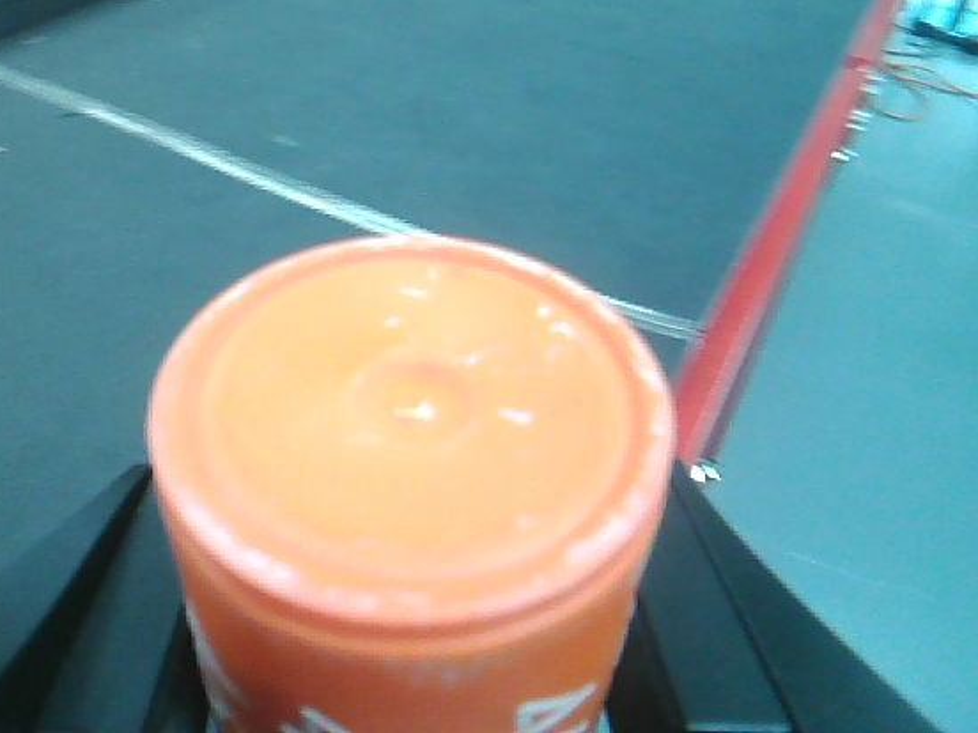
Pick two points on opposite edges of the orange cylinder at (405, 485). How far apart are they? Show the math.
Real span ≈ 4.7 cm
Opposite edges: (156, 485), (667, 485)
Apparent span = 667 - 156 = 511 px
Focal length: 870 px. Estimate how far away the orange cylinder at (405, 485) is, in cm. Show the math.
Depth = focal length · real span / apparent span = 870 · 4.7 / 511 = 8.0 cm
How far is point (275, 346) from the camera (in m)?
0.09
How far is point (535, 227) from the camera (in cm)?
74.3
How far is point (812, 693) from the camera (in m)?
0.07
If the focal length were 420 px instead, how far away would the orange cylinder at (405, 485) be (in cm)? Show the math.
Depth = focal length · real span / apparent span = 420 · 4.7 / 511 = 3.9 cm
